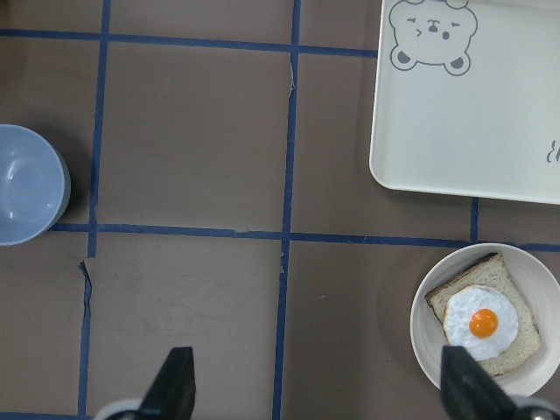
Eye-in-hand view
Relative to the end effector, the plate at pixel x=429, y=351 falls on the right.
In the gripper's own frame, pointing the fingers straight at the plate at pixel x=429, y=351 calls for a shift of 6.6 in right and 6.0 in down.
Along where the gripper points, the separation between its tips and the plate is 12.9 in.
